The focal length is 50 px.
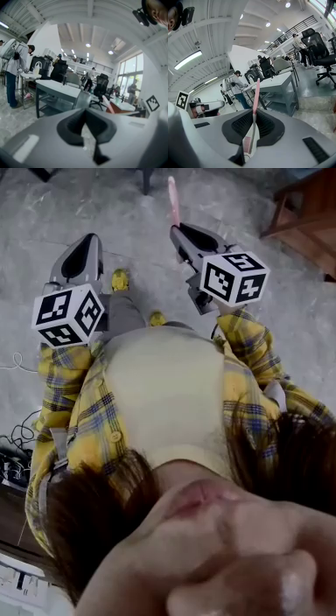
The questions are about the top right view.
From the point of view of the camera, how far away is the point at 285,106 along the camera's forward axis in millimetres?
794

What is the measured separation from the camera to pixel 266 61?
5.083 feet

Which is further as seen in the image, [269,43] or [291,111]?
[269,43]

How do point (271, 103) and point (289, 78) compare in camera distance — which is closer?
point (289, 78)

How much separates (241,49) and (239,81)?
2859mm

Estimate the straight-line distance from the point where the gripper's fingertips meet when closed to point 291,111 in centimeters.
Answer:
92.8

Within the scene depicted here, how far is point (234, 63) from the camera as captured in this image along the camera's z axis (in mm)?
2089

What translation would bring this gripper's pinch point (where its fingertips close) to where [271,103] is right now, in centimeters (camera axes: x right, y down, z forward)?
(48.3, 44.3, 102.5)

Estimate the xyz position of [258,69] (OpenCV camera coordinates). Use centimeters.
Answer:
(26.5, -61.4, 202.2)

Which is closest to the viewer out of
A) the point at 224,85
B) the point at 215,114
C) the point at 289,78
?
the point at 215,114

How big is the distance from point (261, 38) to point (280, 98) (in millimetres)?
6765

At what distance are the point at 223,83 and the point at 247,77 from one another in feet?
3.322

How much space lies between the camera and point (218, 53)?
1.963 metres

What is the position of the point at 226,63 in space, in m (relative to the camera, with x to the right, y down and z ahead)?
(-1.690, -1.372, 2.975)

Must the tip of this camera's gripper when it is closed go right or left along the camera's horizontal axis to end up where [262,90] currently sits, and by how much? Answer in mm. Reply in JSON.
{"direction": "right", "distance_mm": 164}

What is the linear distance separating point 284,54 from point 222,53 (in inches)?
215.71

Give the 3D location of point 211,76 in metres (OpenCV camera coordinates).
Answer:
(-3.410, -0.586, 3.508)

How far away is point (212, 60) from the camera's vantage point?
2.015 m

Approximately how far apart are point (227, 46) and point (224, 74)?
10.803 feet

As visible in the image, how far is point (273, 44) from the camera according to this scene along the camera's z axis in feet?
14.857

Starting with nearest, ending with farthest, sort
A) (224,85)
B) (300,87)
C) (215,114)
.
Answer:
1. (215,114)
2. (300,87)
3. (224,85)

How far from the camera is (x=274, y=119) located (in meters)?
0.066

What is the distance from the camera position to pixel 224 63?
10.396 ft

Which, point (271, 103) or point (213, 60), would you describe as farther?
point (213, 60)

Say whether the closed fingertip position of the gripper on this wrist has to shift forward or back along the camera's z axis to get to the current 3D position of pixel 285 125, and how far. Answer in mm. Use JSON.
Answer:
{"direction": "back", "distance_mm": 59}

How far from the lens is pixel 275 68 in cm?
114.0

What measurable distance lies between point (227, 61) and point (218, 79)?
7.770ft
